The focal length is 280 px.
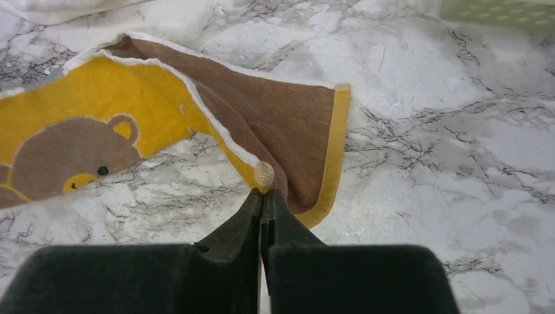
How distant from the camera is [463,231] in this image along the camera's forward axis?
280 mm

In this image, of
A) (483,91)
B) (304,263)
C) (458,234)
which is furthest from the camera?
(458,234)

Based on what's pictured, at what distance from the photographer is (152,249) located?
0.034 metres

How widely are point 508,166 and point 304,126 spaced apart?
7.77 inches

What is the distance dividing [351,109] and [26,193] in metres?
0.373

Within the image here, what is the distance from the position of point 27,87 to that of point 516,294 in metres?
0.569

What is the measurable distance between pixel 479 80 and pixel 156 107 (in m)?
0.317

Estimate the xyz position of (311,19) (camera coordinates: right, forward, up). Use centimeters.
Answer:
(3.1, 27.1, 13.3)

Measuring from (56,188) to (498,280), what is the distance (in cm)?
48.4

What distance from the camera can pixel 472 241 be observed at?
280 millimetres

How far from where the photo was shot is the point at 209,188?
12.14 inches

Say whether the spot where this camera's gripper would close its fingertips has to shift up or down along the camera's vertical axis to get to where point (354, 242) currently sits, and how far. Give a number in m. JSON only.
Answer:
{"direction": "down", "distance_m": 0.069}

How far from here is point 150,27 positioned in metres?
0.292

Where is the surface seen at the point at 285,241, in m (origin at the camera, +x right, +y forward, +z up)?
(0.002, 0.079, -0.023)

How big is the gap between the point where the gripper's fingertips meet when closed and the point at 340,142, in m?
0.149

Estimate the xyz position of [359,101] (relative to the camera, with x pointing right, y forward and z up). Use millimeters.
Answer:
(78, 276, 56)

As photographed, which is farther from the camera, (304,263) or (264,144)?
(264,144)

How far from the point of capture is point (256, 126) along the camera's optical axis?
27.4 centimetres

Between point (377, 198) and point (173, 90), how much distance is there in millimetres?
228

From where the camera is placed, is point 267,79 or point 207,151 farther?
point 207,151

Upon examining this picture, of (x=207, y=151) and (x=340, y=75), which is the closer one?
(x=340, y=75)

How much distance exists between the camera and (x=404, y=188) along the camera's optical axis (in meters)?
0.282

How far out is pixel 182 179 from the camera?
0.311 m

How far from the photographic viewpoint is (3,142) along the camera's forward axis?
31.1cm

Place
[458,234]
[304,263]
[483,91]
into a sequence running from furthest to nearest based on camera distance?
1. [458,234]
2. [483,91]
3. [304,263]

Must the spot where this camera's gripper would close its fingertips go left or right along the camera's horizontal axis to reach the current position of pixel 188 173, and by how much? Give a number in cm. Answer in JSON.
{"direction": "left", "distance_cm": 9.3}

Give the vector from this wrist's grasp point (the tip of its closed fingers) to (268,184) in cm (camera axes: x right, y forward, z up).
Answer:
(0.1, -0.7, 0.5)
